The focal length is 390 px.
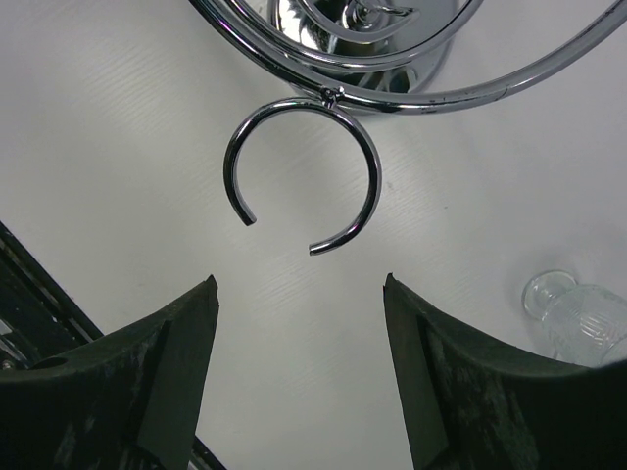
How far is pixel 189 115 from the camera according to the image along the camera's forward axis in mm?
325

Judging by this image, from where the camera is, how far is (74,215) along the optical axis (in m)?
0.351

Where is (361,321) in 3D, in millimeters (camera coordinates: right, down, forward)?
(46, 85, 389)

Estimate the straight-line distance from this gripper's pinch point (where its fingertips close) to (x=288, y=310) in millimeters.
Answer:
242

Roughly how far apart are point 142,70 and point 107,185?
105mm

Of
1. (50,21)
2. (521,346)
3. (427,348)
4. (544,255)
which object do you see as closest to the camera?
(427,348)

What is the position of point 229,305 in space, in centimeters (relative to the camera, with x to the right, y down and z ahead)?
(-8.6, 6.8, 38.1)

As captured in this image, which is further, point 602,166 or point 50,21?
point 602,166

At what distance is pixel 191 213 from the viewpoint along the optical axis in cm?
35.2

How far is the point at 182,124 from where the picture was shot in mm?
328

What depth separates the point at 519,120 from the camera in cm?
33.0

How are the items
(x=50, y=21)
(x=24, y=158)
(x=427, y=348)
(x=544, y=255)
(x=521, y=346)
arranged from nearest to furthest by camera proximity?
1. (x=427, y=348)
2. (x=50, y=21)
3. (x=24, y=158)
4. (x=544, y=255)
5. (x=521, y=346)

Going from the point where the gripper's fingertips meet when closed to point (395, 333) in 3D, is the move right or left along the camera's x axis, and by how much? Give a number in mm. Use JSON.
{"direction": "right", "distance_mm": 32}

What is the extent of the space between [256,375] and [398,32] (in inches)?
13.66

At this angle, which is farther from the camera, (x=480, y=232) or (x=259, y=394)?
(x=259, y=394)

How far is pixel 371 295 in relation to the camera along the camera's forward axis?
37.9 cm

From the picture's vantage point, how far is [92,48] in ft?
1.011

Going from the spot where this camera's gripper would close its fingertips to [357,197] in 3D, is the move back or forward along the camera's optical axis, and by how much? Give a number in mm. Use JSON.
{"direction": "forward", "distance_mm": 200}

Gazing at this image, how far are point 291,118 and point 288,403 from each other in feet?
0.976

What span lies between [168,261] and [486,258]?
11.98 inches

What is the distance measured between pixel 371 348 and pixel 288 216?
16.3cm

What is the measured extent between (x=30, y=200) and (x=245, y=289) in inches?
8.29

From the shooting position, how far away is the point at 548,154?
339mm

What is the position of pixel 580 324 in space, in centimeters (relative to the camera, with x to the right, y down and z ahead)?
(20.9, 6.9, 30.1)

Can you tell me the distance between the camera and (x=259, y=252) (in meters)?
0.364

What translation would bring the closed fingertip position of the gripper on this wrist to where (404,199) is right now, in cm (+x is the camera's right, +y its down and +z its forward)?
(8.6, -5.4, 20.1)
